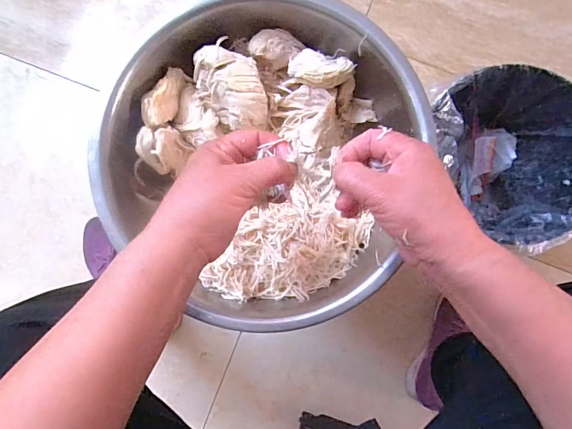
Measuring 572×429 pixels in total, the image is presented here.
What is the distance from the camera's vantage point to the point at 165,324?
0.265 meters

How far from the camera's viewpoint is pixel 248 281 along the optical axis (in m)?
0.411

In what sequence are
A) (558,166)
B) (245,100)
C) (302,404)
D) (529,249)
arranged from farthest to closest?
1. (302,404)
2. (558,166)
3. (529,249)
4. (245,100)

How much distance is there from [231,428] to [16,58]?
78.8cm

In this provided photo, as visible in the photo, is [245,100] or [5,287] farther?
[5,287]

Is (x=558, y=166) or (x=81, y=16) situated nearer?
(x=558, y=166)

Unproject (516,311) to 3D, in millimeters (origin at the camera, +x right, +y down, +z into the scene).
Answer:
(142, 60, 242)

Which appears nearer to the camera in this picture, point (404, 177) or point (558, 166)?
point (404, 177)

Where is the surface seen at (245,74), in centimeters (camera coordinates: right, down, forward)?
(-4.1, -14.3, 39.9)

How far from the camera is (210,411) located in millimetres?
688

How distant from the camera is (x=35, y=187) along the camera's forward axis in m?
0.738

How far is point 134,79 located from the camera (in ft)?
1.280

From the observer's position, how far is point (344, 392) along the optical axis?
681 millimetres

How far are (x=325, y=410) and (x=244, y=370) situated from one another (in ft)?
0.510

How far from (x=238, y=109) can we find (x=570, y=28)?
0.665 m

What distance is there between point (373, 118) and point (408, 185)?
21.6 cm

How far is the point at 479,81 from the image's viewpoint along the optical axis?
18.95 inches

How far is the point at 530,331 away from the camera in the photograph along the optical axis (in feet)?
0.793

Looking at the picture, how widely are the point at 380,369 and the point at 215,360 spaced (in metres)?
0.293

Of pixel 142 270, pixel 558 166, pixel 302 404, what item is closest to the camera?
pixel 142 270

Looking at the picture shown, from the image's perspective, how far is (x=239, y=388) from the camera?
0.691 meters

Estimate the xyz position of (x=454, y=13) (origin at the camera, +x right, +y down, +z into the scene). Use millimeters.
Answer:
(308, -369, 717)

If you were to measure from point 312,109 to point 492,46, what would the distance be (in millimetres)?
472
